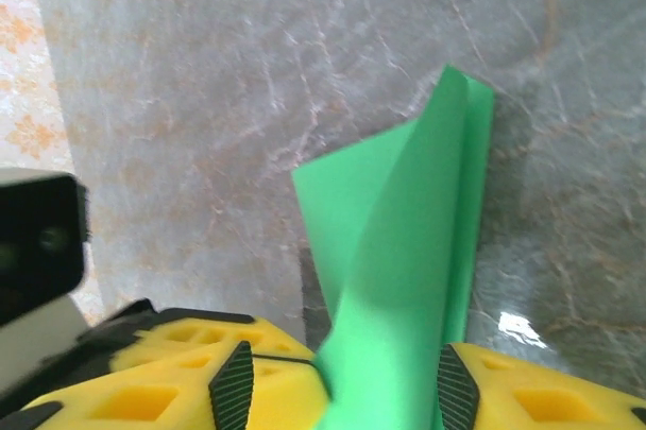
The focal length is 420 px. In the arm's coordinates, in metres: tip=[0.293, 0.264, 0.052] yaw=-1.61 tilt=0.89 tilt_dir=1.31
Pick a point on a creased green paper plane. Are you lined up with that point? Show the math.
Creased green paper plane: pixel (390, 204)
Where the gripper would land if it went straight down: (398, 332)
Gap right in the picture ≈ -0.006 m
Gap up in the picture ≈ 0.032 m
Picture right, in the arm's axes = (cos(yaw), sin(yaw)) = (cos(-1.61), sin(-1.61)) = (-0.039, -0.999)
Picture up, in the arm's axes = (-sin(yaw), cos(yaw)) = (0.999, -0.039)
Move = gap right × picture right + gap up × picture up = -0.006 × (-0.039, -0.999) + 0.032 × (0.999, -0.039) = (0.032, 0.005) m
Goal = tip + move = (0.293, 0.264) + (0.032, 0.005) = (0.325, 0.269) m
Length of the move = √(0.032² + 0.005²) = 0.032 m
Lined up (within 0.02 m)? 0.032 ≥ 0.02, so no
